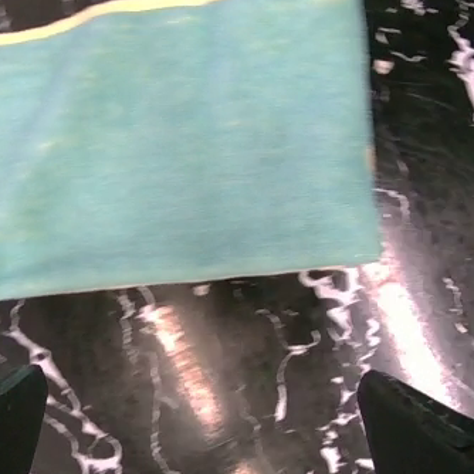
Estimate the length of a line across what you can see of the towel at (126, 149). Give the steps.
Physical span ≈ 12.9 cm
Edge pixels: (111, 1), (140, 283)
Span in pixels = √((140 − 111)² + (283 − 1)²) = 283 px
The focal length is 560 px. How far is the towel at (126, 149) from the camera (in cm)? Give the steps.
Depth = focal length × physical span ÷ span in pixels = 560 × 12.9 ÷ 283 = 25.5 cm
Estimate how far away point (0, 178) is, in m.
0.27
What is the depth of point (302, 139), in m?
0.24
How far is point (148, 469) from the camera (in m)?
0.30
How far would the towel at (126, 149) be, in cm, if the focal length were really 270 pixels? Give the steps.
Depth = focal length × physical span ÷ span in pixels = 270 × 12.9 ÷ 283 = 12.3 cm
